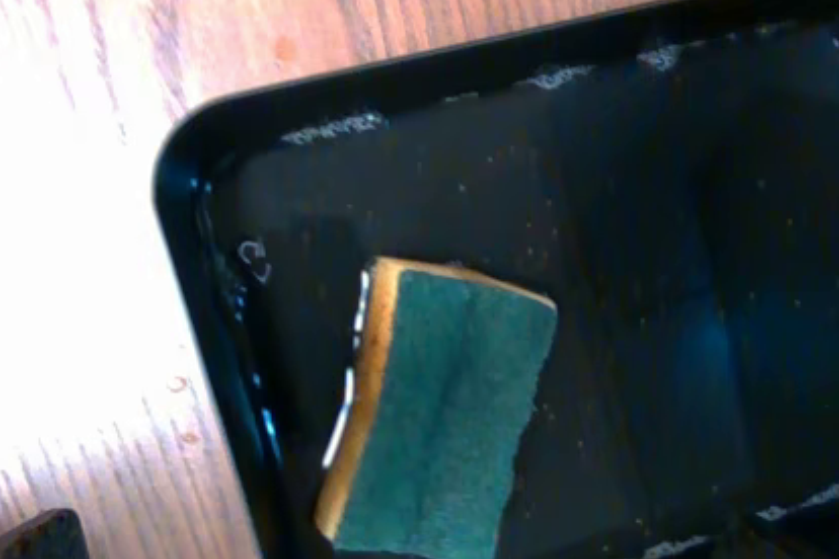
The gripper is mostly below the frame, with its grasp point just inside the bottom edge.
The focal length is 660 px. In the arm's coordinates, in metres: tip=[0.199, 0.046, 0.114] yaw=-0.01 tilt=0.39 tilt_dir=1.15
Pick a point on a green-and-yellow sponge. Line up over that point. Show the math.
Green-and-yellow sponge: at (438, 428)
Going straight down, the gripper lands at: (338, 381)
Offset right in the picture: about 0.029 m
Offset up in the picture: about -0.011 m
Picture right, in the arm's axes = (cos(yaw), sin(yaw)) = (cos(-0.01), sin(-0.01)) = (1.000, -0.010)
Picture up, in the arm's axes = (-sin(yaw), cos(yaw)) = (0.010, 1.000)
Move = offset right * picture right + offset up * picture up = 0.029 * (1.000, -0.010) + (-0.011) * (0.010, 1.000) = (0.029, -0.011) m
Goal = tip + move = (0.199, 0.046) + (0.029, -0.011) = (0.228, 0.035) m
Length of the move = sqrt(0.029^2 + (-0.011)^2) = 0.031 m
Lined up before the move (within 0.02 m)? 0.031 >= 0.02, so no
